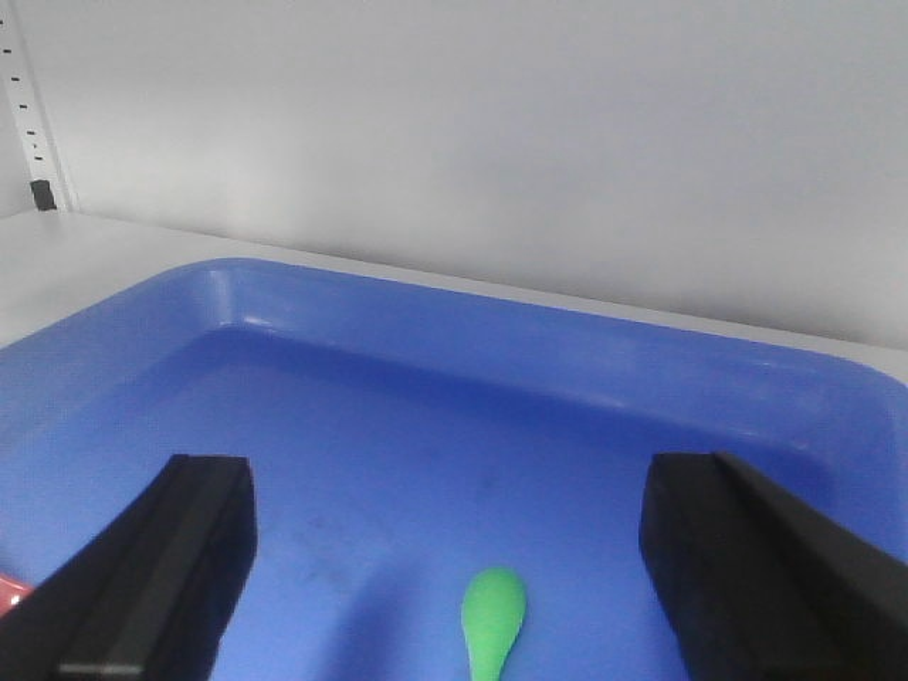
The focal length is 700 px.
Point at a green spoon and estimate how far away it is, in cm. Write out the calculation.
Pixel: (493, 609)
Opposite edges: (463, 624), (521, 624)
Span in pixels = 521 − 463 = 58 px
Actual span ≈ 1.6 cm
Distance from the camera = focal length × actual span ÷ span in pixels = 700 × 1.6 ÷ 58 = 19.3 cm
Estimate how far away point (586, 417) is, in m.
0.28
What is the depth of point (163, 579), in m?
0.08
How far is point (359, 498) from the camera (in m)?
0.24
